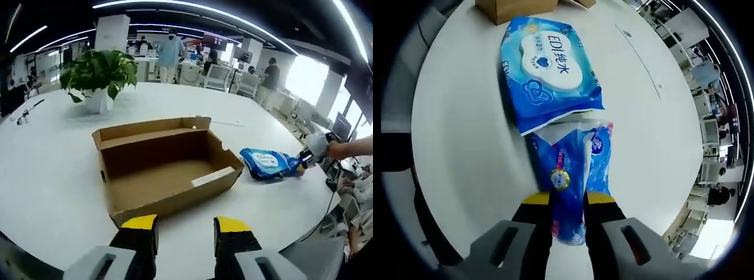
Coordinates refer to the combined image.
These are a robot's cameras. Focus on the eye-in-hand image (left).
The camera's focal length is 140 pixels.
Operator: In this picture, how far from the camera is the spot at pixel [153, 53], in meters? Number only.
Robot: 4.411
Operator: In this picture, how far from the camera is the spot at pixel [196, 262], in meters? Number only.
Robot: 0.192
Operator: In this picture, how far from the camera is the spot at pixel [257, 105], in meters? Number only.
Robot: 1.098
Operator: In this picture, how far from the camera is the spot at pixel [169, 141], in meters? Number only.
Robot: 0.354
Operator: In this picture, how far from the camera is the spot at pixel [180, 267], in meters? Number only.
Robot: 0.179
